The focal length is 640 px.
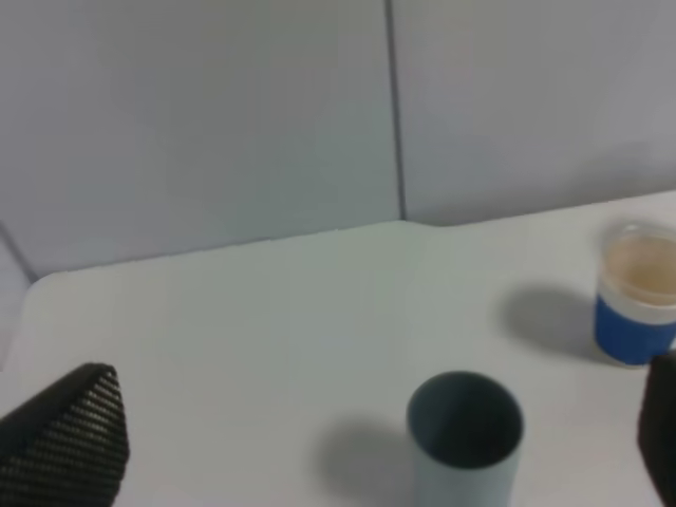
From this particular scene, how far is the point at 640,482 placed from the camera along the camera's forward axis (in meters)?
0.464

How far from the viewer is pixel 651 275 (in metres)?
0.537

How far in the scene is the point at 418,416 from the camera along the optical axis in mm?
424

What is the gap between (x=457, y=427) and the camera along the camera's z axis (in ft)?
1.481

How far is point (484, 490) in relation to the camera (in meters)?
0.395

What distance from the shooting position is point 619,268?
53.9 cm

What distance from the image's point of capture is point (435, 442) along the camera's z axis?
44.9 cm

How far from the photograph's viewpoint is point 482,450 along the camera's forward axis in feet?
1.466

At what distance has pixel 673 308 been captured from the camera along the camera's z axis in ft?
1.623
